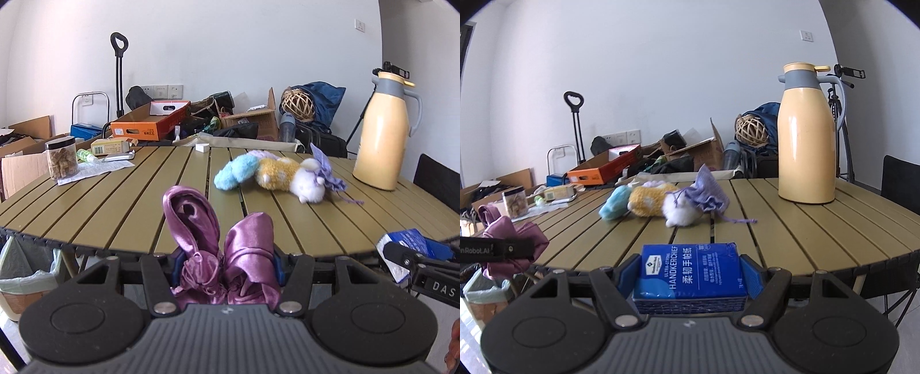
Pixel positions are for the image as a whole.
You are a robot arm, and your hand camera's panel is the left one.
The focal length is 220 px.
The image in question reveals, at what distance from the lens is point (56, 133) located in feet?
3.674

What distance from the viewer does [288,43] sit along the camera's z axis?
3.457ft

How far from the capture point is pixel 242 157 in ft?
1.229

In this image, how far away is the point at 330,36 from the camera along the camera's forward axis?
102.9 centimetres

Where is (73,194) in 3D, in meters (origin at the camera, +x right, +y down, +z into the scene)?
(-0.311, 0.003, 0.348)

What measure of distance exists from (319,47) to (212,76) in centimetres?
73.4

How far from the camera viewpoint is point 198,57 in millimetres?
1070

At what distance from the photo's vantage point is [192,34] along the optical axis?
1.008 metres

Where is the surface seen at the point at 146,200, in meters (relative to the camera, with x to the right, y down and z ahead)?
(-0.140, 0.014, 0.348)

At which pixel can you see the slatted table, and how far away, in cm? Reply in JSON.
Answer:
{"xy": [115, 201], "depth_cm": 33.6}

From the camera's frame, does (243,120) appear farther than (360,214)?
Yes

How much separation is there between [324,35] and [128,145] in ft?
4.422

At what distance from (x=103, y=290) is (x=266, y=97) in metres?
1.301

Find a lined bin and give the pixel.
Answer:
[26, 276]

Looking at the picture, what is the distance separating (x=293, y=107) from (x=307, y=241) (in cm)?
101.1

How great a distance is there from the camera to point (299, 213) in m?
0.336

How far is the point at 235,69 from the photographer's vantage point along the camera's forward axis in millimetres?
1113

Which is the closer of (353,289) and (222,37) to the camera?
(353,289)

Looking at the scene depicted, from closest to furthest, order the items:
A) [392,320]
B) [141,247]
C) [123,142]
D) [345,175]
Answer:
[392,320] < [141,247] < [345,175] < [123,142]
